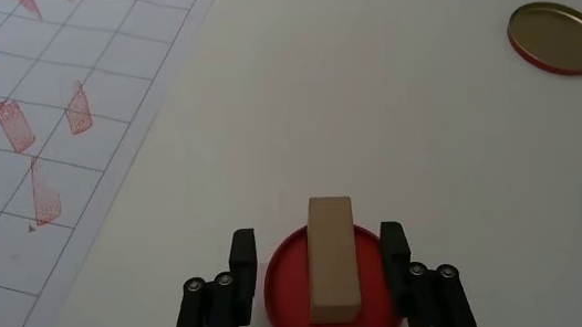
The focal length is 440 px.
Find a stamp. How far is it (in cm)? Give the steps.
Pixel: (330, 256)
Edges: (329, 197), (337, 323)
Span in the image = √((337 - 329)² + (323 - 197)²) = 126 px
Actual span ≈ 4.8 cm
Distance from the camera = focal length · actual span / span in the image = 440 · 4.8 / 126 = 16.8 cm
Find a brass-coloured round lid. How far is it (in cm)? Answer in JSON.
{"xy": [557, 35], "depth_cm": 28.8}
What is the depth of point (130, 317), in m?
0.19
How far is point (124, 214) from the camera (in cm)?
21.9
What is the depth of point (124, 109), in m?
0.25
